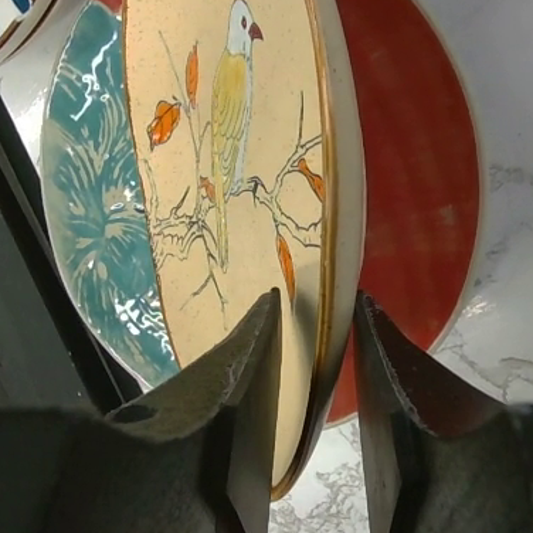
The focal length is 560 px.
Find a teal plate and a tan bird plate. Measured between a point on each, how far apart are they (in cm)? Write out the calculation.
Teal plate: at (88, 160), depth ≈ 27.3 cm
Tan bird plate: at (243, 104), depth ≈ 15.8 cm
Offset across the image ≈ 9.3 cm
Depth offset = 27.3 - 15.8 = 11.5 cm
Total distance = sqrt(offset across the image^2 + depth offset^2) = sqrt(9.3^2 + 11.5^2) = 14.8 cm
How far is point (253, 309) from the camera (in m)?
0.133
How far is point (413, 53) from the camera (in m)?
0.195
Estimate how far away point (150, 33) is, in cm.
20.4
